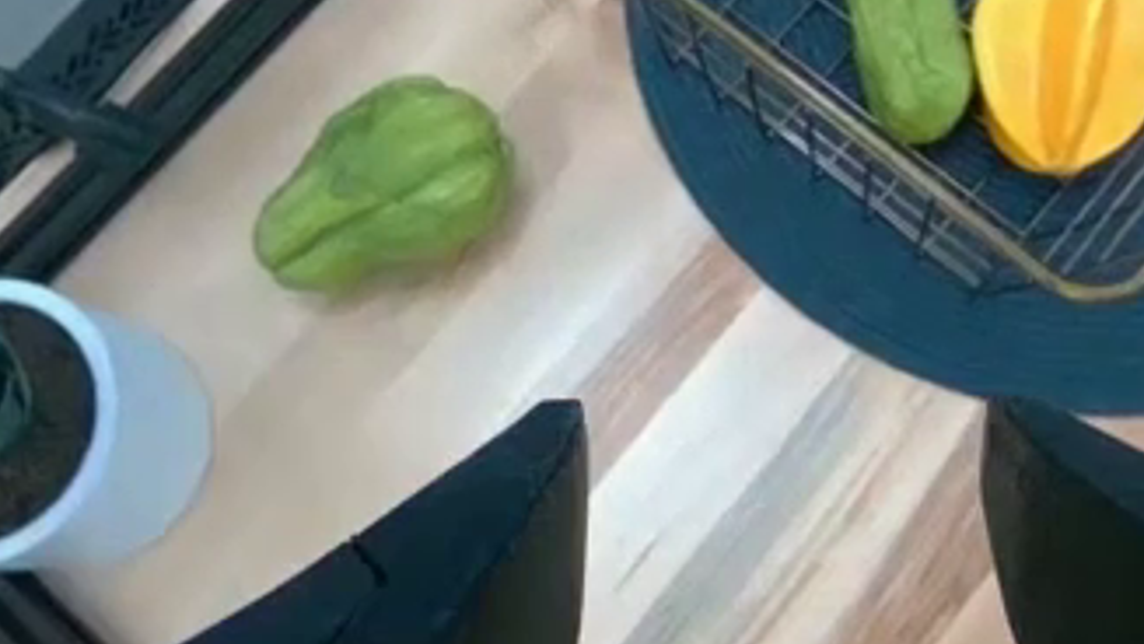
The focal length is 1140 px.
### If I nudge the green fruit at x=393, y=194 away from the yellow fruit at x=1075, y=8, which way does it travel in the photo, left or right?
left

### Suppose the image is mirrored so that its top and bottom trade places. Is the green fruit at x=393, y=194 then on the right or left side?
left

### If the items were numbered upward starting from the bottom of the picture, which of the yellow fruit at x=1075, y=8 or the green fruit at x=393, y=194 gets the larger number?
the yellow fruit

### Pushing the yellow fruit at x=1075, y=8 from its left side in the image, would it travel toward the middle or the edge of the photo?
the edge

